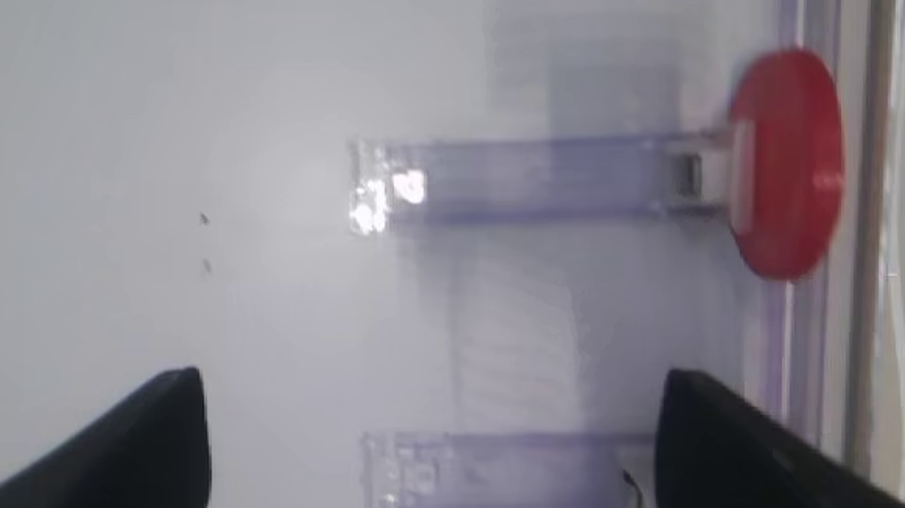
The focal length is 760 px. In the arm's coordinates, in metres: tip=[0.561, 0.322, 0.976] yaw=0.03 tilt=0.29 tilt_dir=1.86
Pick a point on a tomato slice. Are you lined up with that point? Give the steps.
Tomato slice: pixel (785, 161)
Spot straight below the gripper: (459, 242)
Offset right in the image ~ 0.108 m
Offset up in the image ~ 0.035 m
Image right, in the arm's axes = (cos(yaw), sin(yaw)) = (cos(0.03), sin(0.03)) = (1.000, 0.030)
Image up, in the arm's axes = (-sin(yaw), cos(yaw)) = (-0.030, 1.000)
Move = offset right * image right + offset up * image up = 0.108 * (1.000, 0.030) + 0.035 * (-0.030, 1.000) = (0.107, 0.038) m
Target = tip + move = (0.561, 0.322) + (0.107, 0.038) = (0.668, 0.360) m
Length of the move = sqrt(0.107**2 + 0.038**2) = 0.114 m
Lined up (within 0.02 m)? 0.114 >= 0.02, so no
